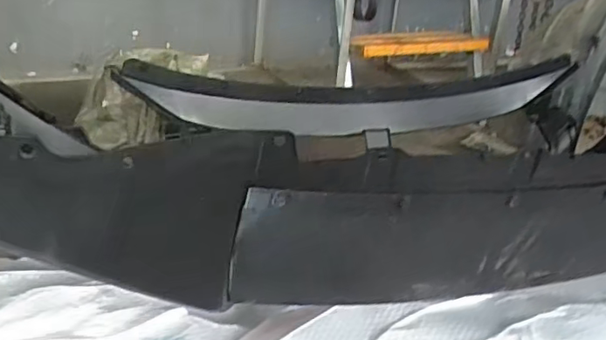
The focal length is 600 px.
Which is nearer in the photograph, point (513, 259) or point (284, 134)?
point (284, 134)

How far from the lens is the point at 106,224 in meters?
0.72

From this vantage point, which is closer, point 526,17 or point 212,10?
point 526,17

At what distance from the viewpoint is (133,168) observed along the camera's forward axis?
27.22 inches

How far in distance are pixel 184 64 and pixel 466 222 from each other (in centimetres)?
78.2

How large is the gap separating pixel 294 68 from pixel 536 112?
147.7 cm

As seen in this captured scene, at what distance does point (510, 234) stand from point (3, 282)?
915mm

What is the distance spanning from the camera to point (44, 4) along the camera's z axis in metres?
2.37

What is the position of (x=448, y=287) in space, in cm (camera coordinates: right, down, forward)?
(22.5, 18.2, 92.6)

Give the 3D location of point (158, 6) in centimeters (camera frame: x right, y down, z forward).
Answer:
(-61.8, -70.1, 255.7)

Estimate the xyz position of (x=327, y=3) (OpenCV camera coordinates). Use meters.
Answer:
(0.106, -0.711, 2.540)

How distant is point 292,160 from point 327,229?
12.6 centimetres

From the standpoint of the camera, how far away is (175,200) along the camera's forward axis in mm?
728

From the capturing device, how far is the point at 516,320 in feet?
3.13

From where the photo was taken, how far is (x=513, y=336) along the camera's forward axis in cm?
89.0

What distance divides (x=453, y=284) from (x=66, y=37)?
2056 millimetres

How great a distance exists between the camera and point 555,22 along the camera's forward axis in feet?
7.06

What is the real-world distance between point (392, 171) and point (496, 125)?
1570mm

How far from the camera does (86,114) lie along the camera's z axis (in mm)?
1503

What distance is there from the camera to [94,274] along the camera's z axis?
0.75 meters

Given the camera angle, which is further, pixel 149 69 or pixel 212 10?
pixel 212 10

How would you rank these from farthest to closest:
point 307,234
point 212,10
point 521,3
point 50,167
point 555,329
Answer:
point 212,10 → point 521,3 → point 555,329 → point 307,234 → point 50,167

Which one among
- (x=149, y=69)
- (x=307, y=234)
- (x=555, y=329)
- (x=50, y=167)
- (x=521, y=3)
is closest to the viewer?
(x=50, y=167)
